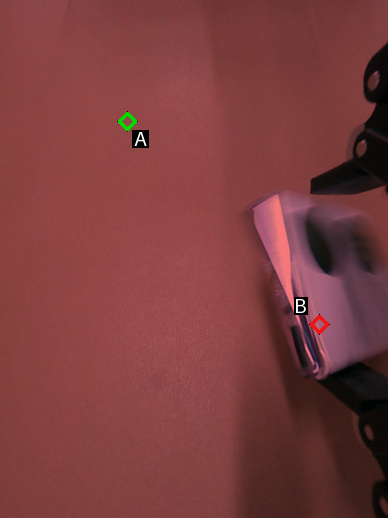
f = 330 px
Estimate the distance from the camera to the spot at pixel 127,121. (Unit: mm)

260

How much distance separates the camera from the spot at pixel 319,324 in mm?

134

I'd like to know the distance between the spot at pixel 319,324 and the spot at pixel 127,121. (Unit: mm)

213

